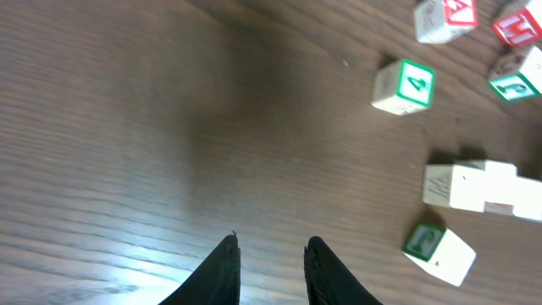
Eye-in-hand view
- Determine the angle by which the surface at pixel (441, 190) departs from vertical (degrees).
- 2°
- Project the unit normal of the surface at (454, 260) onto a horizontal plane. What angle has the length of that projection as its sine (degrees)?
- 0°
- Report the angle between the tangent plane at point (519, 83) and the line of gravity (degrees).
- 2°
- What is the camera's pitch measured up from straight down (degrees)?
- 14°
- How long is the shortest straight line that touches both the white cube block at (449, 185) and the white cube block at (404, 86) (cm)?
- 4.6 centimeters
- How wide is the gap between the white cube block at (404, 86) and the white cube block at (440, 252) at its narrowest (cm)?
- 8.5 centimeters
